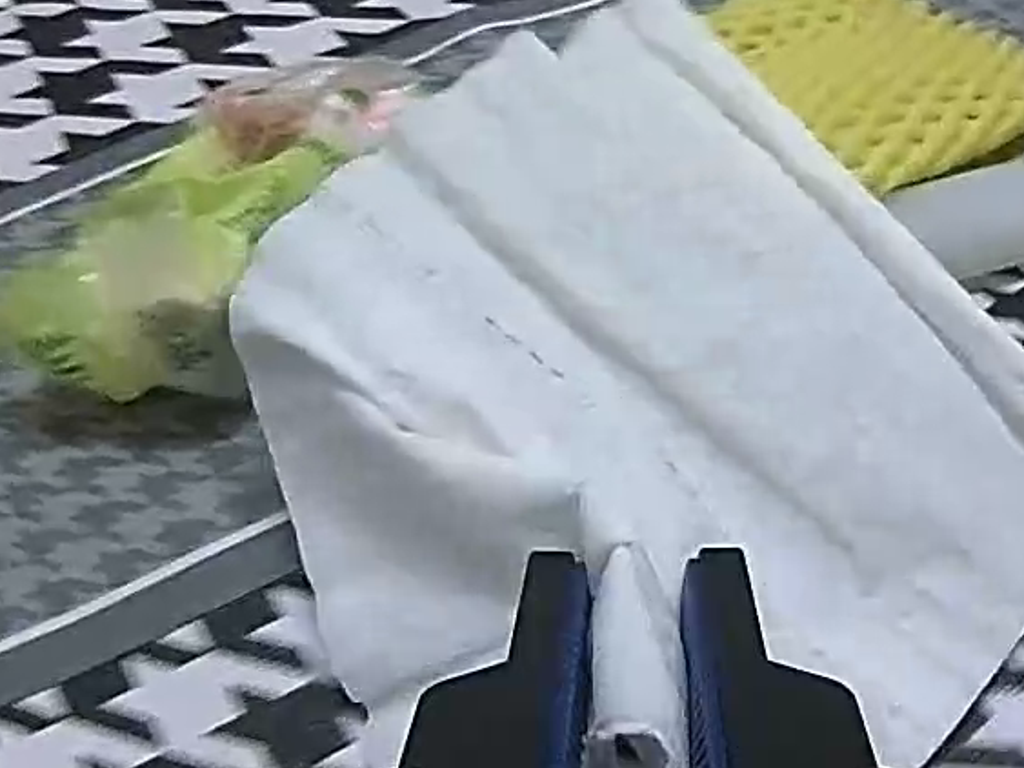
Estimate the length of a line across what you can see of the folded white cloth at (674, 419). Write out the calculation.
True size ≈ 10.3 cm
Edges: (367, 733), (885, 206)
Size in the image = √((885 − 367)² + (733 − 206)²) = 739 px
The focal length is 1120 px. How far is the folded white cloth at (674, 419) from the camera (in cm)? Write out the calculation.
Distance = focal length × true size ÷ size in the image = 1120 × 10.3 ÷ 739 = 15.6 cm
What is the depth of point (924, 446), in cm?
14.8
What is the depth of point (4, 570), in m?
0.153
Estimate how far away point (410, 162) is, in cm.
15.5
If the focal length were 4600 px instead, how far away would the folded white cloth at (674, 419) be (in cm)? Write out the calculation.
Distance = focal length × true size ÷ size in the image = 4600 × 10.3 ÷ 739 = 64.1 cm
